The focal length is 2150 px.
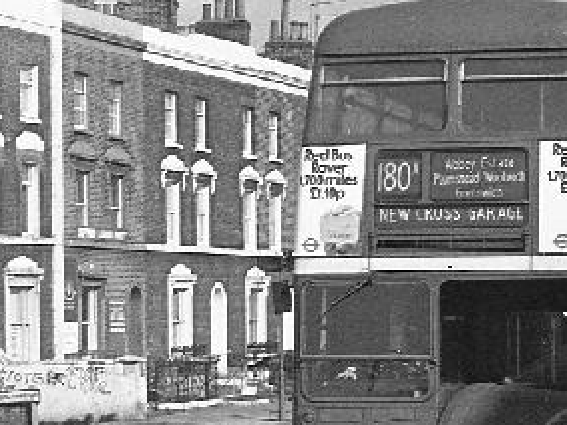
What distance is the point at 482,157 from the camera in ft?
51.8

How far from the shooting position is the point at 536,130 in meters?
15.8

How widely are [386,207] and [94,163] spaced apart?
1766 inches

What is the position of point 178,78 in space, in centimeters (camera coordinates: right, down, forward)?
(-317, -405, 6581)

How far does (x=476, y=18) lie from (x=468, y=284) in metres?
2.09

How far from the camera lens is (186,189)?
6619 cm

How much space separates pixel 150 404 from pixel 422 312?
1789 inches

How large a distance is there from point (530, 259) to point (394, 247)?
100 centimetres

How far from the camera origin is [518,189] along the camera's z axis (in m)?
15.6

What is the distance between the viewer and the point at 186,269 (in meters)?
65.8

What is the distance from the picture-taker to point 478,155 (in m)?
15.8

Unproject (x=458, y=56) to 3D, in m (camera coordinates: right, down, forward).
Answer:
(1.31, -1.17, 16.07)

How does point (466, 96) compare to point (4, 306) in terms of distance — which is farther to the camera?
point (4, 306)

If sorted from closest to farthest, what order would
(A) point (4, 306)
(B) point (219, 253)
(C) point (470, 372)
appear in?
(C) point (470, 372)
(A) point (4, 306)
(B) point (219, 253)

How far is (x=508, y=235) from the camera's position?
15.6m

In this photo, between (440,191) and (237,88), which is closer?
(440,191)

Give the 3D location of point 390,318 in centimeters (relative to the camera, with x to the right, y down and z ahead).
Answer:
(78, 77, 1564)

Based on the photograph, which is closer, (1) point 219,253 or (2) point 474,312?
(2) point 474,312

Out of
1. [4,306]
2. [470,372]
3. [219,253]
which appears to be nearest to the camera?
[470,372]

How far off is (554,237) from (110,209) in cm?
4603

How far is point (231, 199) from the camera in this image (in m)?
69.4

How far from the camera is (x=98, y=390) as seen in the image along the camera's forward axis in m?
55.4

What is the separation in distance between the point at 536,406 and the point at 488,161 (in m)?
1.86
